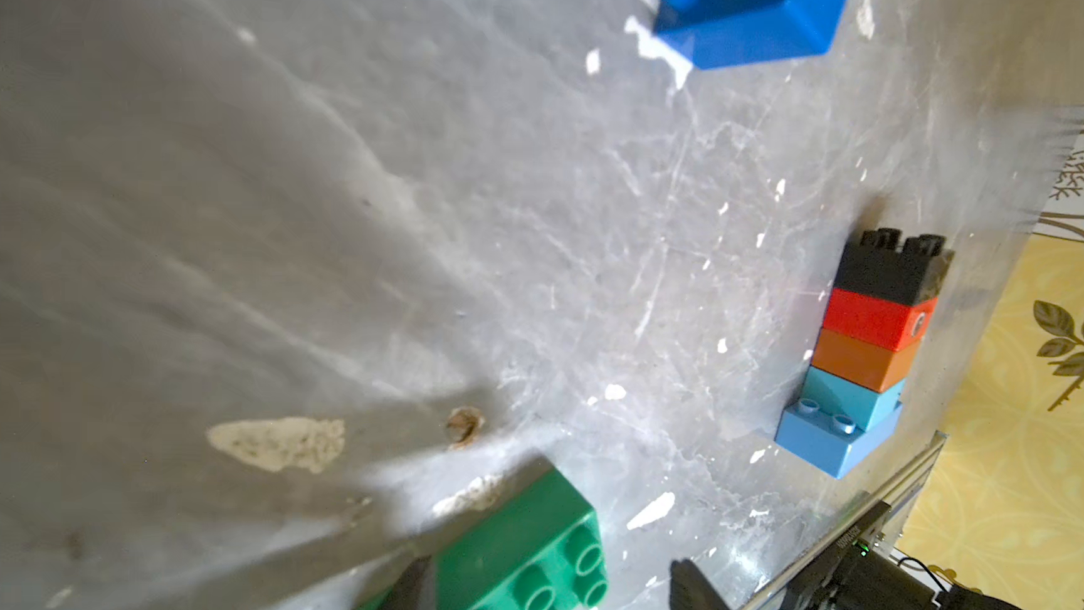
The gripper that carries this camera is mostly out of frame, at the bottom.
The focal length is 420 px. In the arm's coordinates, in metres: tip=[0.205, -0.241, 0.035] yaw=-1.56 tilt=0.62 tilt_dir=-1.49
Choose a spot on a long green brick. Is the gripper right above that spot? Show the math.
Long green brick: at (513, 587)
Where the gripper would land: (511, 537)
Gap right in the image ≈ -0.003 m
Gap up in the image ≈ -0.010 m
Image right, in the arm's axes = (cos(yaw), sin(yaw)) = (cos(-1.56), sin(-1.56)) = (0.011, -1.000)
Image up, in the arm's axes = (-sin(yaw), cos(yaw)) = (1.000, 0.011)
Move = gap right × image right + gap up × image up = -0.003 × (0.011, -1.000) + (-0.010) × (1.000, 0.011) = (-0.010, 0.003) m
Target = tip + move = (0.205, -0.241) + (-0.010, 0.003) = (0.195, -0.238) m
Length of the move = √((-0.010)² + 0.003²) = 0.010 m
Lined up (within 0.02 m)? 0.010 < 0.02, so yes
